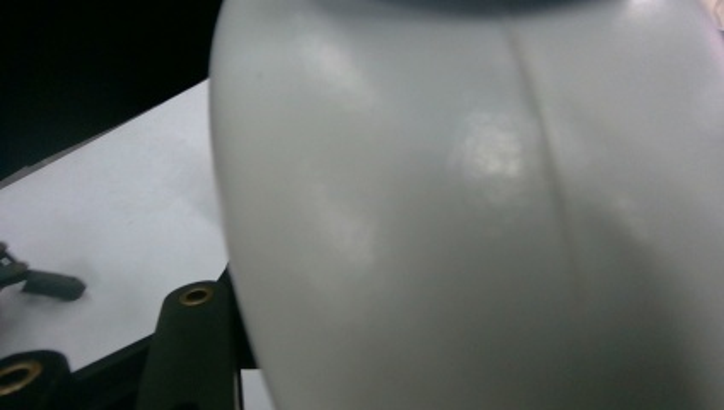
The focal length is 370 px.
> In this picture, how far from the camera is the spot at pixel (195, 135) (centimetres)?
46.5 cm
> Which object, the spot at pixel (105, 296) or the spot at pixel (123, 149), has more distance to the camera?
the spot at pixel (123, 149)
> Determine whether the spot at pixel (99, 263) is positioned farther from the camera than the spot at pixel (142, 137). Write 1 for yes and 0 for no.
0
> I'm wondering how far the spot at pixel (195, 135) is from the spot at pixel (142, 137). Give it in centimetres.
6.5 cm
